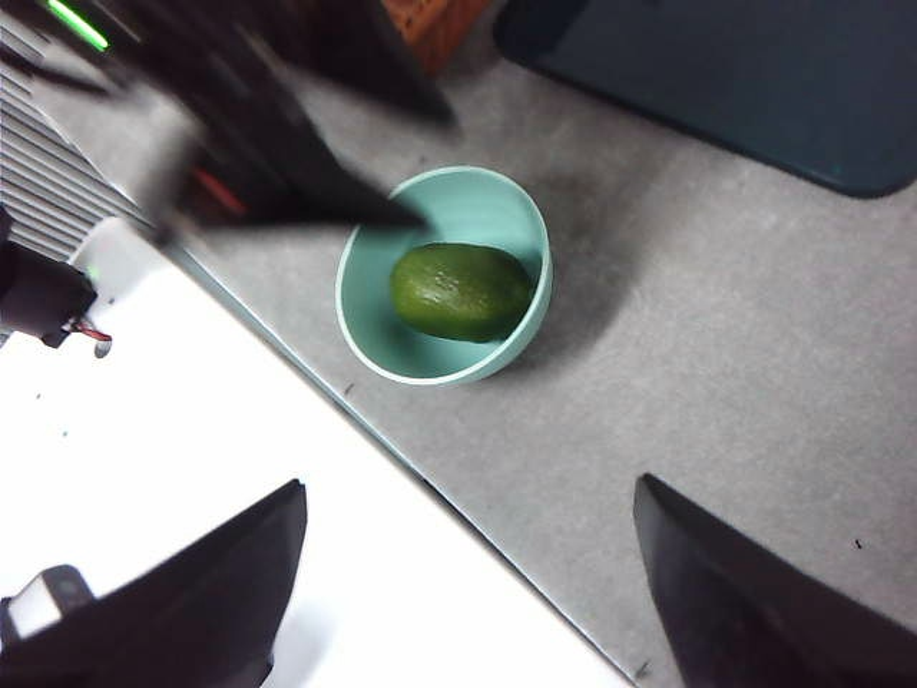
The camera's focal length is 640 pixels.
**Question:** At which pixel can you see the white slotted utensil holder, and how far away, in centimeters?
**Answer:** Not in frame.

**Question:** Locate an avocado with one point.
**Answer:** (462, 291)

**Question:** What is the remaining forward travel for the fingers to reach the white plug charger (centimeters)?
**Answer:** No white plug charger visible.

